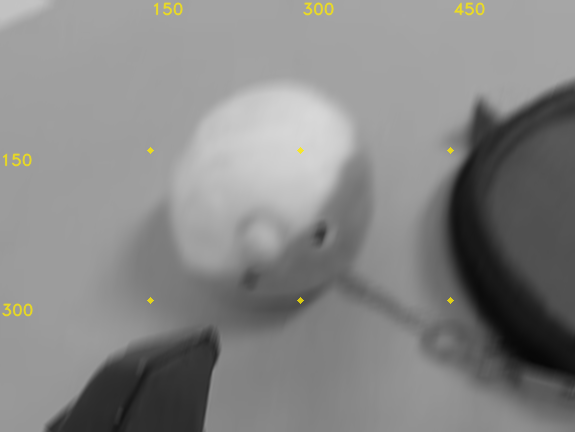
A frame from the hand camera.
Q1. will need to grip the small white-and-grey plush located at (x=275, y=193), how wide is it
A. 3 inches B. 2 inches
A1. A

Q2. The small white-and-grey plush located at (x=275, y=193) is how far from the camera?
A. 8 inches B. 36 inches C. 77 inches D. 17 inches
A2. A

